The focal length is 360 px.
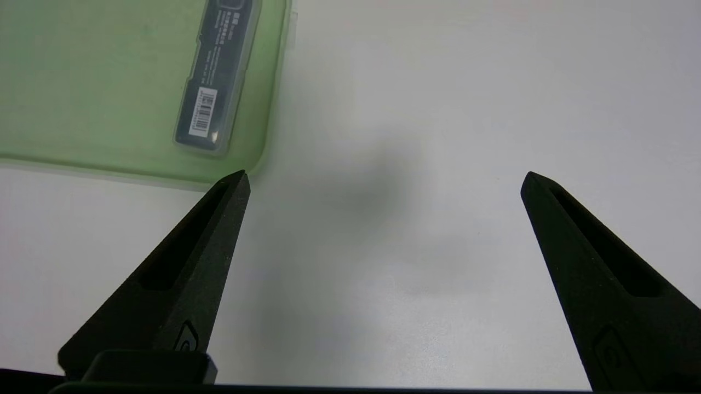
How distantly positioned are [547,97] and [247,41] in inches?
8.80

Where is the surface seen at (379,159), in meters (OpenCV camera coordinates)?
(0.019, -0.029, 0.258)

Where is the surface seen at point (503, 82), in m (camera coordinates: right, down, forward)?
(0.111, -0.087, 0.263)

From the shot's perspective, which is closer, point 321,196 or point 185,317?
point 185,317

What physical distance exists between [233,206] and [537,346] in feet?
0.782

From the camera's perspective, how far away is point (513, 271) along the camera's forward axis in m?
0.250

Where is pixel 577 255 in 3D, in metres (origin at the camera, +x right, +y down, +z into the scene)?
(0.055, 0.014, 0.086)

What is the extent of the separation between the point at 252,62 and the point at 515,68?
7.72 inches

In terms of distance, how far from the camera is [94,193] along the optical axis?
25.7 cm

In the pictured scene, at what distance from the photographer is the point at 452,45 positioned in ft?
0.873

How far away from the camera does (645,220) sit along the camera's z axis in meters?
0.253

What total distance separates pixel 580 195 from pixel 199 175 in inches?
10.82

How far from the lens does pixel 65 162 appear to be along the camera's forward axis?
25.7 centimetres

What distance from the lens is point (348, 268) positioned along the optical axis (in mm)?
251

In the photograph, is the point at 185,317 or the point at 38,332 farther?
the point at 38,332

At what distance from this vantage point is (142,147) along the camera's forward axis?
258mm

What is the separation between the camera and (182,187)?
25.6cm

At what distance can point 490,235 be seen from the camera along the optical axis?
0.253 metres

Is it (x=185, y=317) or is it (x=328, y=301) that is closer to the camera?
(x=185, y=317)

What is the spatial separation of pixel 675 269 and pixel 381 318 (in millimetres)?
211

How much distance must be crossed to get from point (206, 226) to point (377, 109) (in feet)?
0.633
